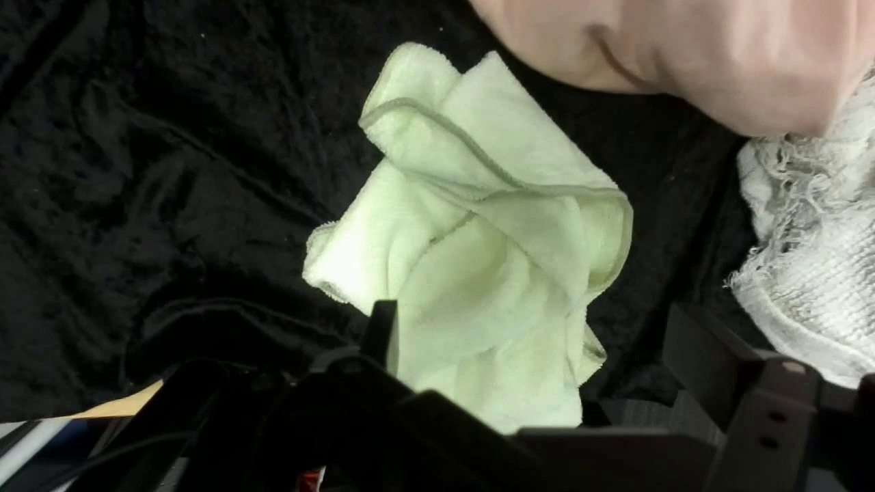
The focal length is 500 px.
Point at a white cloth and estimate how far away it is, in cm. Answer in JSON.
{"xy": [803, 282], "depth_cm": 29.2}
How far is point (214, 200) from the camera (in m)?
0.291
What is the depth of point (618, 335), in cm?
32.6
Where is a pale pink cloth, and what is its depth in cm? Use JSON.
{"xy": [763, 60], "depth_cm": 20.7}
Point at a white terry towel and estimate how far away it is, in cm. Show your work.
Pixel: (478, 234)
Opposite edges: (363, 187), (606, 286)
Apparent size = √((606 − 363)² + (286 − 187)²) = 262 px
Real size ≈ 14.7 cm
Depth = focal length × real size / apparent size = 500 × 14.7 / 262 = 28.1 cm
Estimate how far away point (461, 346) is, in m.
0.266
